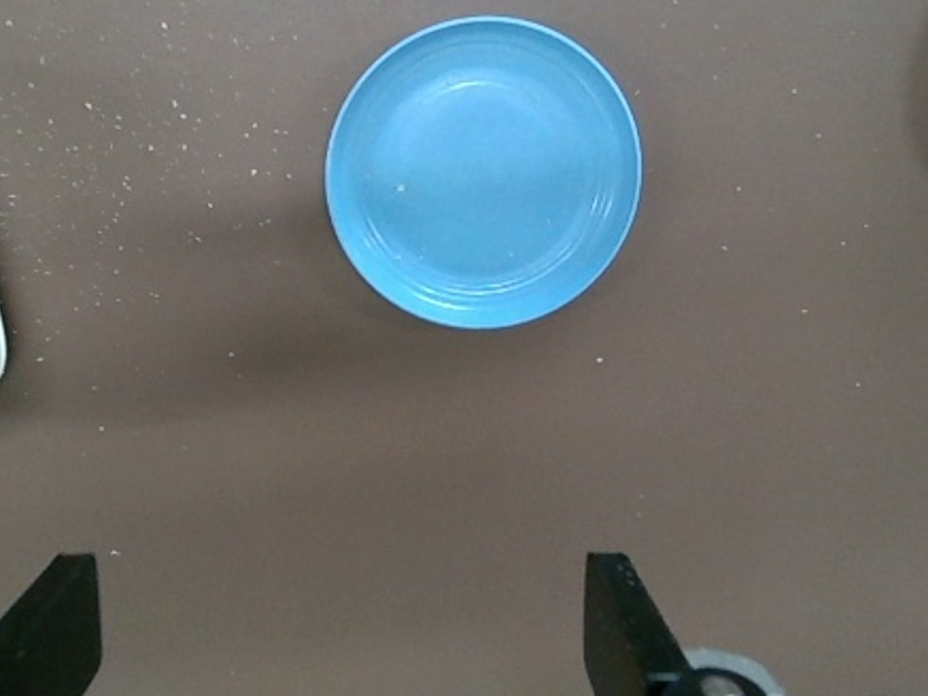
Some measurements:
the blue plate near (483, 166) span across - 0.197 metres
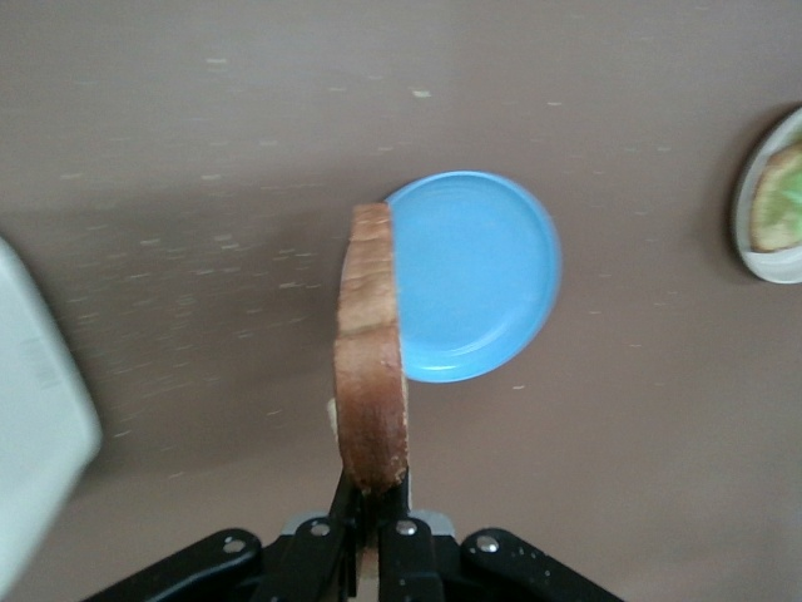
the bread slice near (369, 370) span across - 0.018 metres
